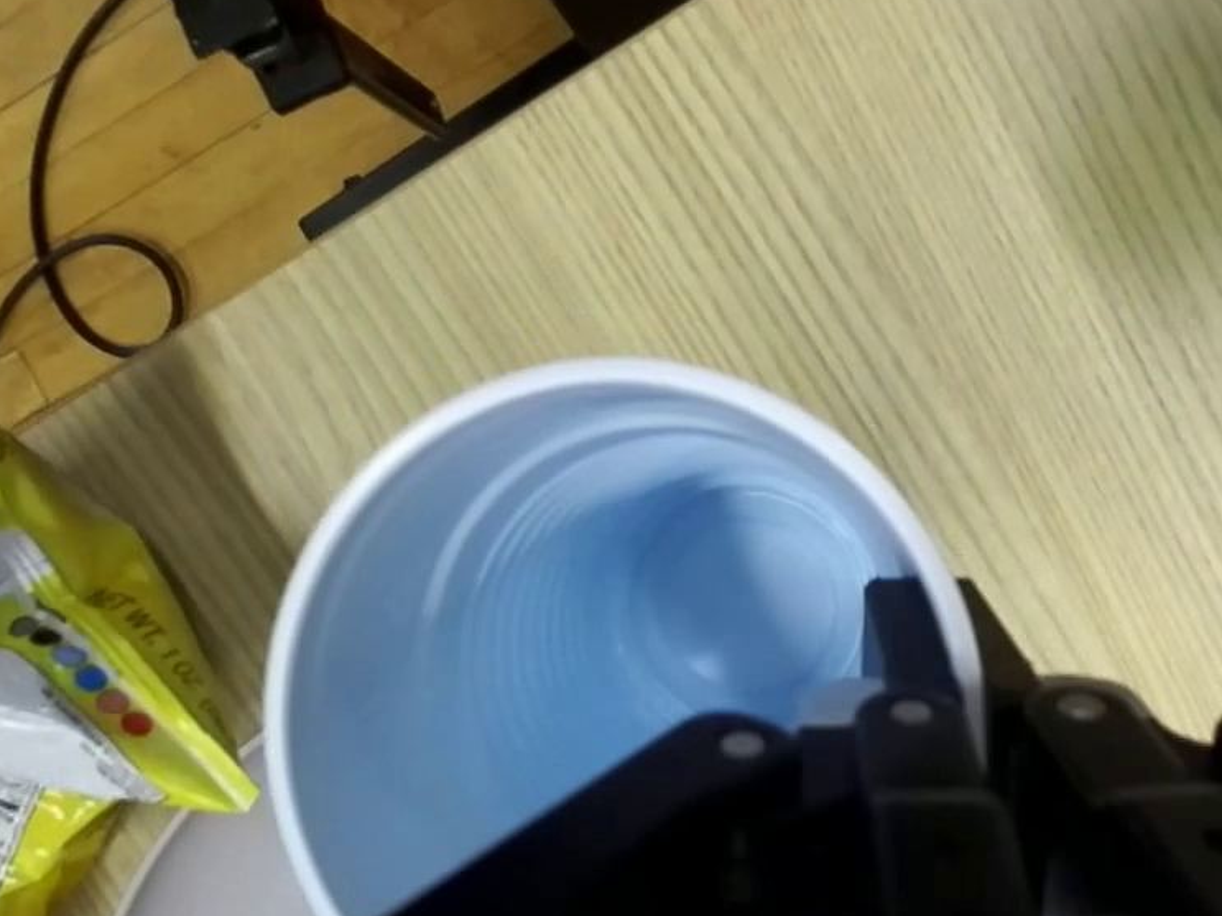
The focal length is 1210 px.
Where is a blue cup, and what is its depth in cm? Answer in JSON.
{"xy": [591, 561], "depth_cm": 23.6}
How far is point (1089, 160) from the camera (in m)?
0.28
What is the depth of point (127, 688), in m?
0.24
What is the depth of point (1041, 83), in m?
0.27
